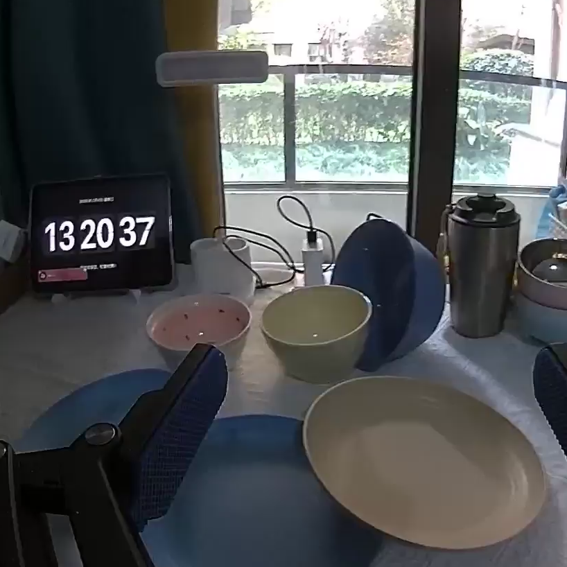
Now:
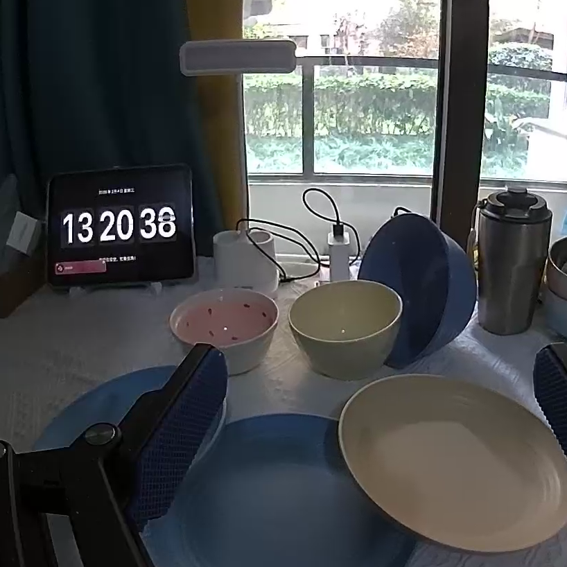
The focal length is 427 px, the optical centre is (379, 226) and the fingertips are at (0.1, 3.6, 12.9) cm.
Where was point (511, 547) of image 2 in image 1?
[478, 544]
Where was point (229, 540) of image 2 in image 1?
[202, 537]
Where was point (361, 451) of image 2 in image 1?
[328, 451]
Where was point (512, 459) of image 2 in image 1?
[480, 459]
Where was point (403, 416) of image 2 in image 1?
[371, 417]
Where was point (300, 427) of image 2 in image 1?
[271, 428]
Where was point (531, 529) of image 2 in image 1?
[498, 527]
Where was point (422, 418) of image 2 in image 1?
[390, 419]
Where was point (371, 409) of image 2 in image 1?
[338, 410]
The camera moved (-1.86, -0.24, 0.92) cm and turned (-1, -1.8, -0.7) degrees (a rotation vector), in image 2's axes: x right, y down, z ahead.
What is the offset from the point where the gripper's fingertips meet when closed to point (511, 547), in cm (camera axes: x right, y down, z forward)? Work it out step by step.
Same point in image 1: (478, 544)
Lens distortion: too large to triangulate
Depth ≈ 19.8 cm
Right of the camera ≈ 8.1 cm
Down from the camera ≈ 19.7 cm
From the fingertips = (right, down, depth) - fingertips = (8.1, 19.7, 19.8) - (0.1, 3.6, 12.9) = (8.0, 16.1, 6.9) cm
Between the fingers? no
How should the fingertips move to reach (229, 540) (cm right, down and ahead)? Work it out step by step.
Same point in image 1: (202, 537)
Lens distortion: too large to triangulate
Depth ≈ 22.9 cm
Right of the camera ≈ -10.7 cm
Down from the camera ≈ 22.3 cm
From the fingertips = (right, down, depth) - fingertips = (-10.7, 22.3, 22.9) - (0.1, 3.6, 12.9) = (-10.8, 18.7, 10.0) cm
Between the fingers? no
